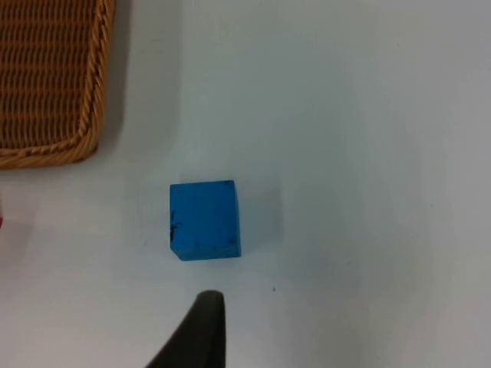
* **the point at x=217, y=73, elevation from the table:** 0 millimeters
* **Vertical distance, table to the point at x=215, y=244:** 48 millimeters
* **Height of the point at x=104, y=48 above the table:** 61 millimeters
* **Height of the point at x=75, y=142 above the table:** 65 millimeters
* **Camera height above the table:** 376 millimeters
